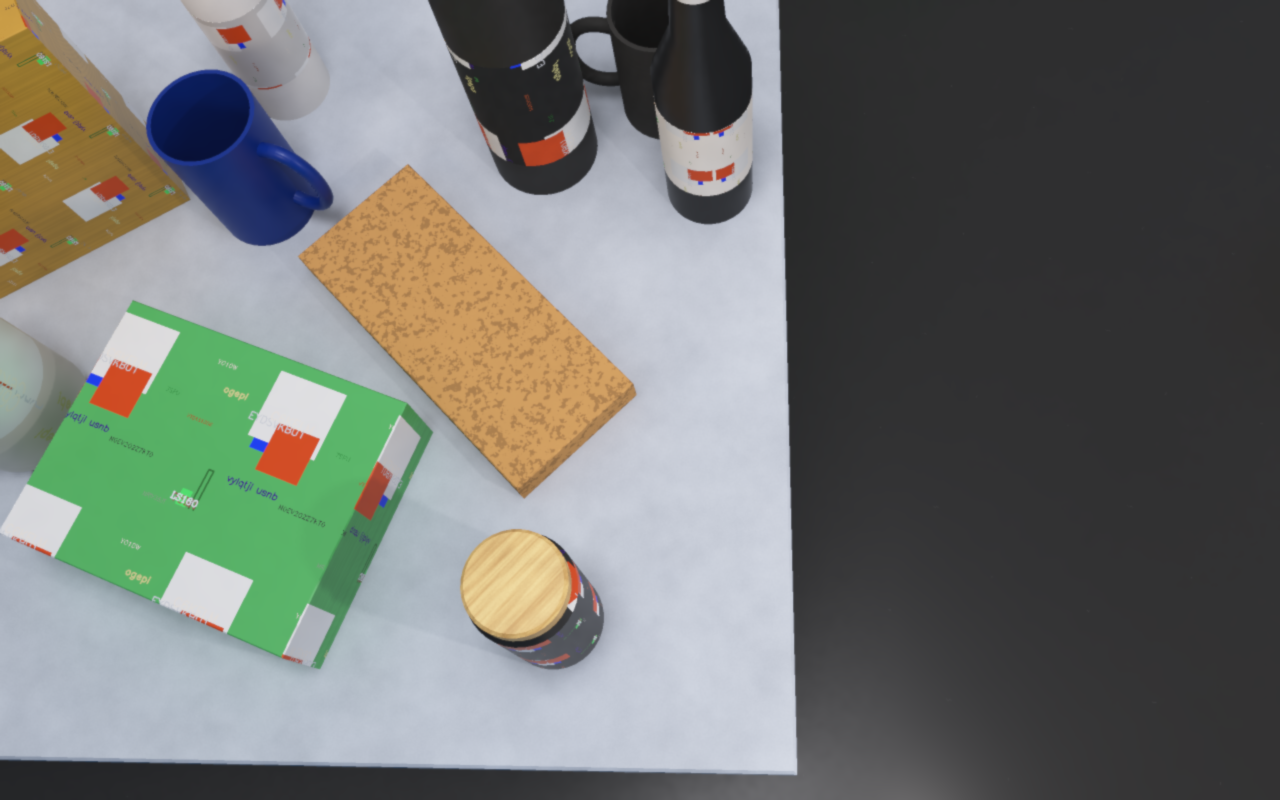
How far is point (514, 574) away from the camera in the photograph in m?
0.583

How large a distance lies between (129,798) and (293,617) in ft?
2.843

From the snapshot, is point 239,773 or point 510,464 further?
point 239,773

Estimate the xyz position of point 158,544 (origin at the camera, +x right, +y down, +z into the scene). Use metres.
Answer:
(-0.290, 0.087, 0.684)

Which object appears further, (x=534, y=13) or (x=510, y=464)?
(x=510, y=464)

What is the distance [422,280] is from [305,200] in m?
0.106

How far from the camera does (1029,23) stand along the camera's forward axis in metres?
1.577

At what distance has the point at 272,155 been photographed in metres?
0.729

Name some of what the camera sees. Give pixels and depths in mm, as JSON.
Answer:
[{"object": "jar", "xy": [531, 599], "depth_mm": 578}, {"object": "mug", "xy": [243, 170], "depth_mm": 734}]

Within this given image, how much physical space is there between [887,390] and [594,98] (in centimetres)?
71.5

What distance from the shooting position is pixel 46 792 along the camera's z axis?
1.358m

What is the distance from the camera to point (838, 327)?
1.456 m

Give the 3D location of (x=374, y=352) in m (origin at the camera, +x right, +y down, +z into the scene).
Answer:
(-0.183, -0.033, 0.781)

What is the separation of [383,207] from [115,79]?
27.0cm

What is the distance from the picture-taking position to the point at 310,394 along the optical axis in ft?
2.320

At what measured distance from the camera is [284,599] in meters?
0.665

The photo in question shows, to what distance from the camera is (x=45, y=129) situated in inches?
28.14

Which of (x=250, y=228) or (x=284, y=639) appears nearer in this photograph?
(x=284, y=639)
